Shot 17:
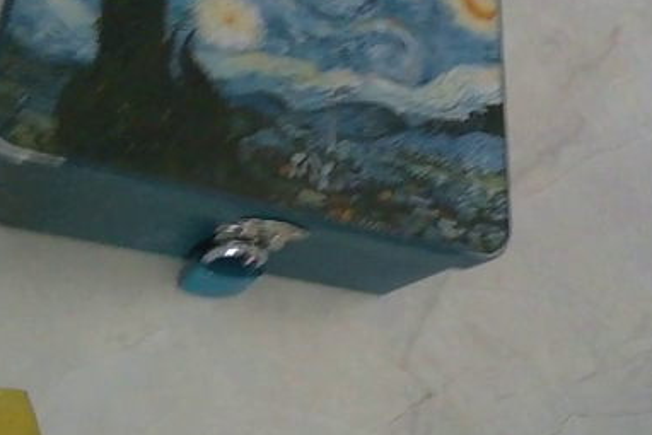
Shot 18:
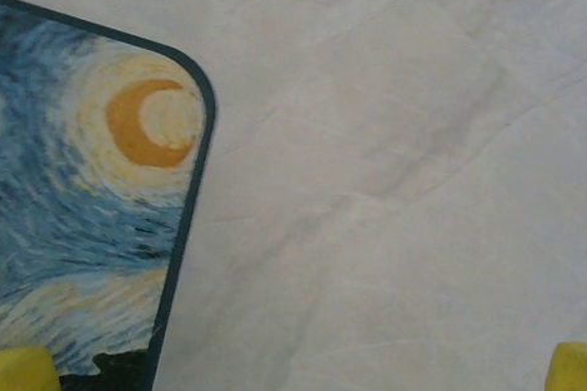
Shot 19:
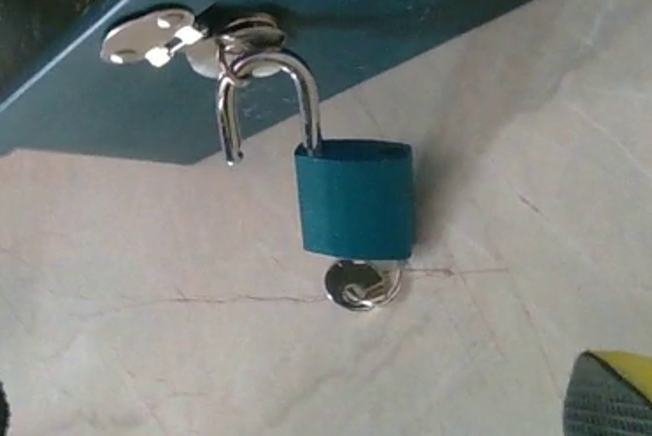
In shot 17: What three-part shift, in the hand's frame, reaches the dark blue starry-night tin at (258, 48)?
That's 3.5 centimetres left, 1.3 centimetres up and 14.1 centimetres forward.
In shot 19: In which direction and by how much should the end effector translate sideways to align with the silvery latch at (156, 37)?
Around 2.2 centimetres left.
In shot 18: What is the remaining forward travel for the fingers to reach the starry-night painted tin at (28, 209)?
Roughly 7.5 centimetres.
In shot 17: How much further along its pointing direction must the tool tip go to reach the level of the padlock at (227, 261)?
About 12.9 centimetres.
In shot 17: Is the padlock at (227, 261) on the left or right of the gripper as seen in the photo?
It's left for the padlock at (227, 261).
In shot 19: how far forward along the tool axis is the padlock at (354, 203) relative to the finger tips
Approximately 4.9 centimetres.
